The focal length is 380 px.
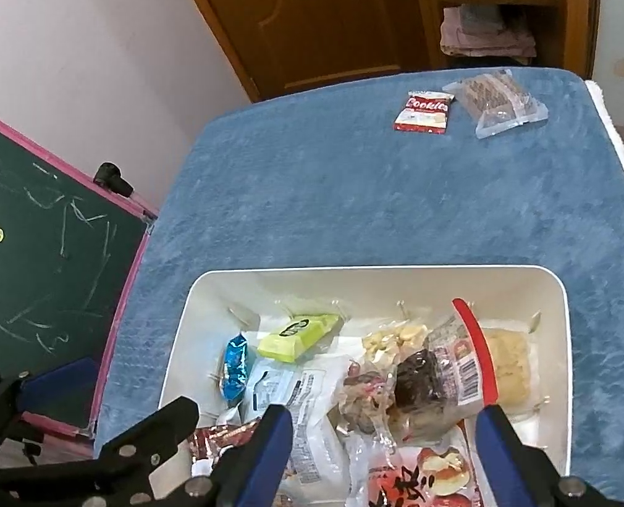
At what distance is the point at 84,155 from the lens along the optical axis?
966mm

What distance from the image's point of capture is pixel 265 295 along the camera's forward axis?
36.0cm

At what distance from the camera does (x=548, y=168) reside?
0.369m

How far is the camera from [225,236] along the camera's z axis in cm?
50.0

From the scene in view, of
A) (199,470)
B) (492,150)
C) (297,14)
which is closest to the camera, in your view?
(199,470)

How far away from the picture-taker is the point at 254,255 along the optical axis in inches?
18.08

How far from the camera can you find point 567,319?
0.199 metres

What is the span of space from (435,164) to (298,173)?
18.3 centimetres

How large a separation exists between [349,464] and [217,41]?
1.732m

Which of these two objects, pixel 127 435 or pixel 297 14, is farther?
pixel 297 14

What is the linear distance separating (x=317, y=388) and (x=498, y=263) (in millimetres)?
208

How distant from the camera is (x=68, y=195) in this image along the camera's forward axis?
699 millimetres

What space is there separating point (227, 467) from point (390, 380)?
18.4cm

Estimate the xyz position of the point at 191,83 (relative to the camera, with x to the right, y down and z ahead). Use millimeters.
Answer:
(-508, -697, 1376)

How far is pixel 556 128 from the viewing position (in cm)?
39.7

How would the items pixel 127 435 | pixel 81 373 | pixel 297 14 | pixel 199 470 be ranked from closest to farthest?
pixel 127 435, pixel 81 373, pixel 199 470, pixel 297 14

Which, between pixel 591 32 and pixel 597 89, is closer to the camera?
pixel 597 89

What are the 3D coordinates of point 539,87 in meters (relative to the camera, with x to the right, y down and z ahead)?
(0.318, -0.264, 0.451)

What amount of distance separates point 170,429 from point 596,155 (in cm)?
49.6

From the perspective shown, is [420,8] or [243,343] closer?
[243,343]

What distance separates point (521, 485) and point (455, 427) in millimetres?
176

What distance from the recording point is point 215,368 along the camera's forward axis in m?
0.364

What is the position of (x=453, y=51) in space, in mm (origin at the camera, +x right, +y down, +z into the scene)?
(383, -621, 957)
